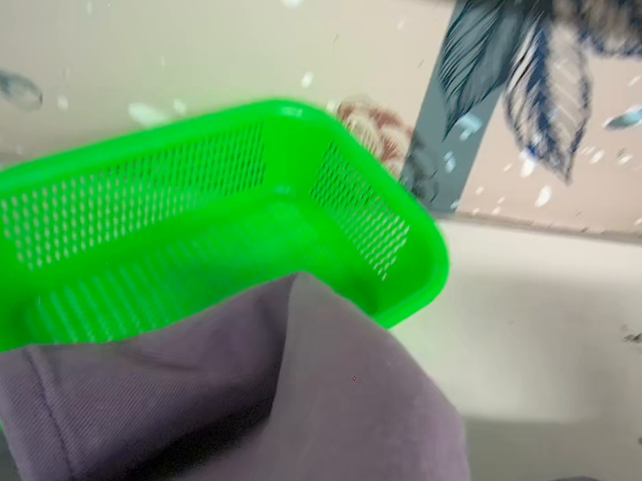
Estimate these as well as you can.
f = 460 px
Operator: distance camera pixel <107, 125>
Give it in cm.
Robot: 53.2 centimetres.
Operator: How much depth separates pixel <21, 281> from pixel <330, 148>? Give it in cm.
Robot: 7.2 centimetres.
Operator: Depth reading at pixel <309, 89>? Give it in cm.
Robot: 50.3 centimetres.
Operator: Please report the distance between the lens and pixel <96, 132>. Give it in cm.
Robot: 53.7 centimetres.
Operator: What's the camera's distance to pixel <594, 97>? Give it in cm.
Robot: 50.7 centimetres.
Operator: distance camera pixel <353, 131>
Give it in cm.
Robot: 53.8 centimetres.
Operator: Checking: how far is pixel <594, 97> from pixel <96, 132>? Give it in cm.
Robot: 55.1 centimetres.
